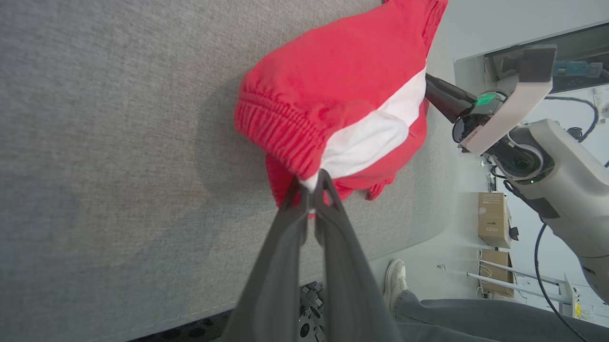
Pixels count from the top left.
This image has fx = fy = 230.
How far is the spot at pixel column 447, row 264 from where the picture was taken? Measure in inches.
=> Around 66.2 in.
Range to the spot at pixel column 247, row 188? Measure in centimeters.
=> Around 14.7 cm.
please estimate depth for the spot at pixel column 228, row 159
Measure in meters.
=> Around 0.136 m.
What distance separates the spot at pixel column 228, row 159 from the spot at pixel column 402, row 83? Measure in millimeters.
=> Around 174 mm.
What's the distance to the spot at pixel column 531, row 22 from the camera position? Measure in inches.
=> Around 33.2 in.
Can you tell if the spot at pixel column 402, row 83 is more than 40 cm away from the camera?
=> No.
